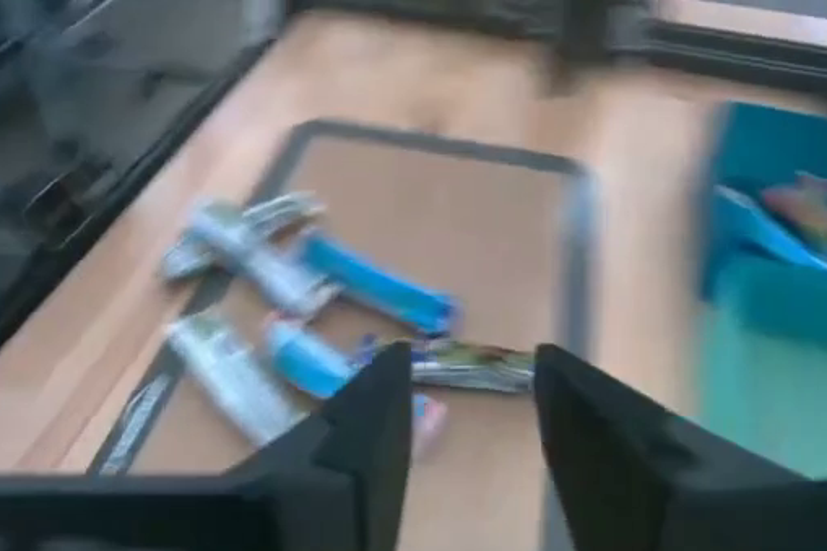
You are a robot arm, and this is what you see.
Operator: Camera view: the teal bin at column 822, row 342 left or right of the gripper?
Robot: right
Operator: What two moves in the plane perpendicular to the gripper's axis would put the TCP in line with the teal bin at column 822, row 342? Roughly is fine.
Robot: 27 cm to the right and 11 cm down
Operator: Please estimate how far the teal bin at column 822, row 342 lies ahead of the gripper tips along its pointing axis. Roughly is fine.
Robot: 23 cm
